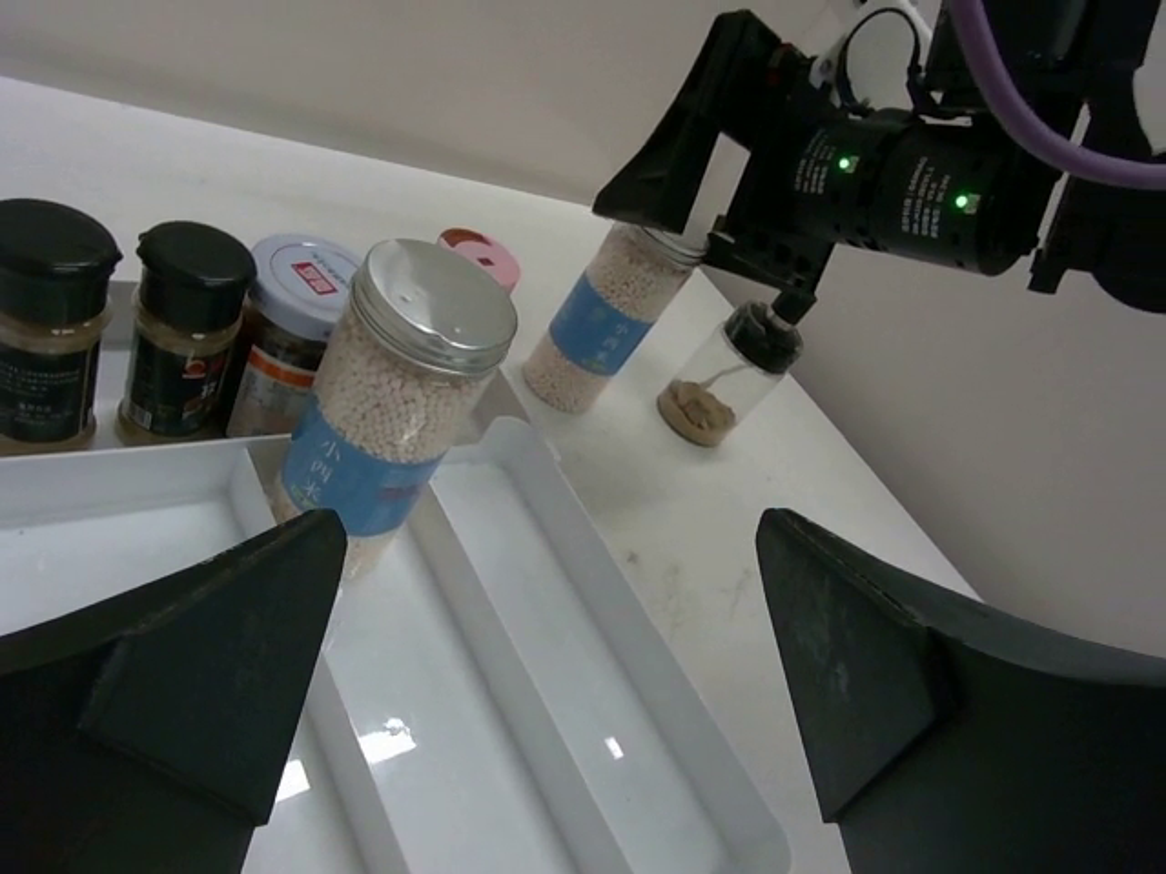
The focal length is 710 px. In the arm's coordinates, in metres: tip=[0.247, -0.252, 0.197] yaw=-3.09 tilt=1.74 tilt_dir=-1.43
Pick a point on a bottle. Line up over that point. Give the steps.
Bottle: at (195, 268)
Where the gripper would land: (306, 837)
Error right in the picture ≈ -0.113 m
Error up in the picture ≈ 0.141 m
Picture right, in the arm's axes = (cos(yaw), sin(yaw)) = (cos(-3.09), sin(-3.09)) = (-0.999, -0.052)
Picture up, in the arm's axes = (-sin(yaw), cos(yaw)) = (0.052, -0.999)
Move = error right · picture right + error up · picture up = -0.113 · (-0.999, -0.052) + 0.141 · (0.052, -0.999) = (0.120, -0.135) m
Target = tip + move = (0.247, -0.252) + (0.120, -0.135) = (0.367, -0.387) m
Length of the move = √(0.120² + (-0.135)²) = 0.181 m
Lined up before the move (within 0.02 m)? 0.181 ≥ 0.02, so no
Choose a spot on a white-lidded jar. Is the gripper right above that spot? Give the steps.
White-lidded jar: at (427, 326)
Where the gripper would land: (306, 837)
Error right in the picture ≈ -0.031 m, after correcting for the viewing angle (in raw pixels, the point is right of the landing spot)
Error up in the picture ≈ 0.097 m
Picture right, in the arm's axes = (cos(yaw), sin(yaw)) = (cos(-3.09), sin(-3.09)) = (-0.999, -0.052)
Picture up, in the arm's axes = (-sin(yaw), cos(yaw)) = (0.052, -0.999)
Move = error right · picture right + error up · picture up = -0.031 · (-0.999, -0.052) + 0.097 · (0.052, -0.999) = (0.036, -0.095) m
Target = tip + move = (0.247, -0.252) + (0.036, -0.095) = (0.283, -0.347) m
Length of the move = √(0.036² + (-0.095)²) = 0.102 m
Lined up (within 0.02 m)? 0.102 ≥ 0.02, so no
